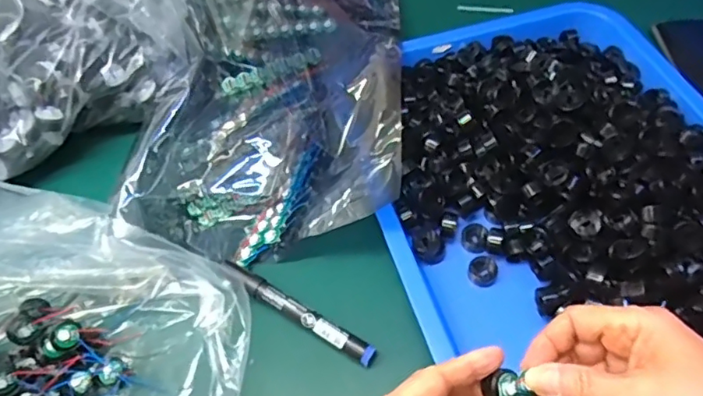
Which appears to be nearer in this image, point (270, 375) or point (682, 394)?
point (682, 394)

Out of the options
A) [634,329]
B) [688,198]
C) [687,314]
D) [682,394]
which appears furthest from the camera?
[688,198]

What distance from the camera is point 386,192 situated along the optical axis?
0.42 meters

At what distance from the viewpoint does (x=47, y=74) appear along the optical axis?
0.46 metres

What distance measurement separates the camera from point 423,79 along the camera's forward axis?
516 millimetres

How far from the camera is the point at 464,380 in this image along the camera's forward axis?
0.30 metres

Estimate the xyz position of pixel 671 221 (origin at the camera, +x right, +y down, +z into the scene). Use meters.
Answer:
(0.222, 0.017, 0.388)

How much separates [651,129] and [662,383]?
9.07 inches

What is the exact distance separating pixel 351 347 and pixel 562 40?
1.224 feet

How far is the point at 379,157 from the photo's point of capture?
422 mm

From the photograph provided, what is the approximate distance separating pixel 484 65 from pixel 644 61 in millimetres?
147

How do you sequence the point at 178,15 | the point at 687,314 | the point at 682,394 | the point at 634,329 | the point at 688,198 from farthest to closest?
the point at 178,15 → the point at 688,198 → the point at 687,314 → the point at 634,329 → the point at 682,394

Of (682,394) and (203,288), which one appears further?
(203,288)

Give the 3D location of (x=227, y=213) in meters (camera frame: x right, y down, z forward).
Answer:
(-0.105, 0.014, 0.474)

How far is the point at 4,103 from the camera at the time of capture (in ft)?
1.50

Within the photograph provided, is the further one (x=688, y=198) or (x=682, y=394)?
(x=688, y=198)

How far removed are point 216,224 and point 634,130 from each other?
34.0 centimetres

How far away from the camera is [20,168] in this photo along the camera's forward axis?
48.2 cm

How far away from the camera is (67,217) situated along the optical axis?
17.32 inches

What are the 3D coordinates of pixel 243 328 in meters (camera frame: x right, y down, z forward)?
(-0.078, 0.095, 0.406)

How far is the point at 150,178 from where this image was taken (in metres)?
0.45

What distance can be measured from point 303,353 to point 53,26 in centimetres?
34.6

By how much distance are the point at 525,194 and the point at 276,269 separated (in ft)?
0.66
